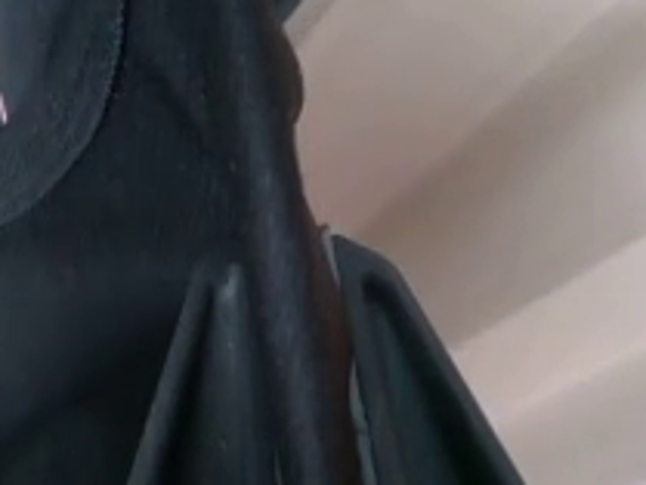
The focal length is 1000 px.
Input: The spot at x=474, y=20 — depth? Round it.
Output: ~69 centimeters
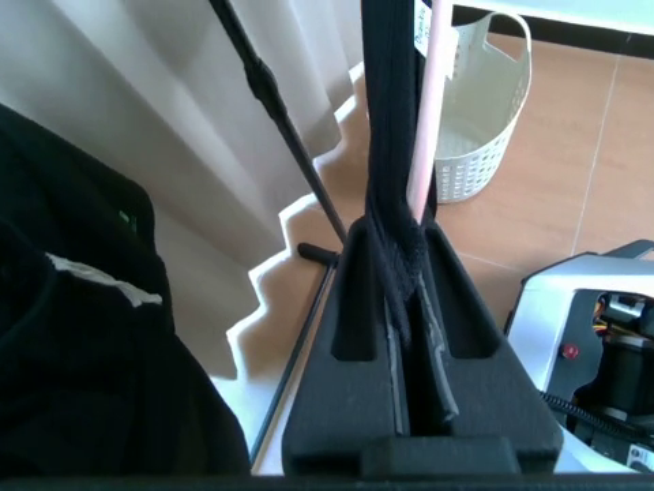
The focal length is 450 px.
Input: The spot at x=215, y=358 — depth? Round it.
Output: ~122 centimeters
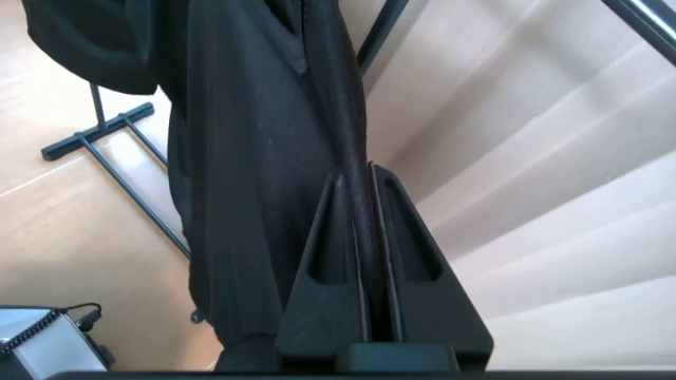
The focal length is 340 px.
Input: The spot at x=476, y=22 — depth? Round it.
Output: ~55 centimeters
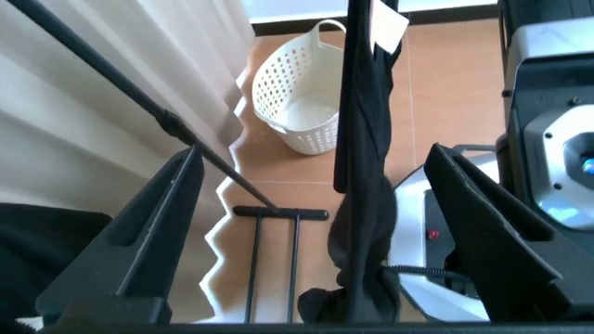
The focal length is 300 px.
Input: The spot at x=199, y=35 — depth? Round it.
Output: ~95 centimeters
